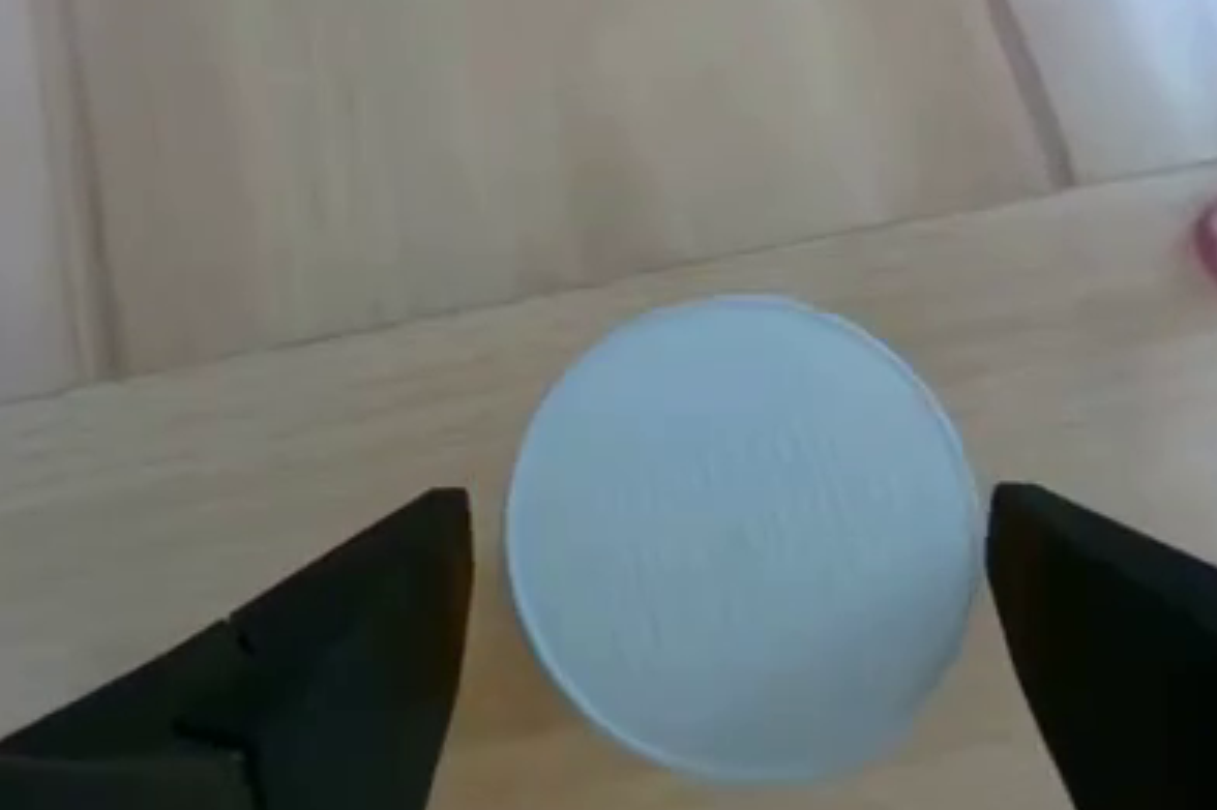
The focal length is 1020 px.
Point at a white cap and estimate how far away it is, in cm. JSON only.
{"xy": [743, 535], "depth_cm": 10.2}
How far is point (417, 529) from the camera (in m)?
0.09
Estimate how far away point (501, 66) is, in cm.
22.5
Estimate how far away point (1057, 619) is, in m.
0.09
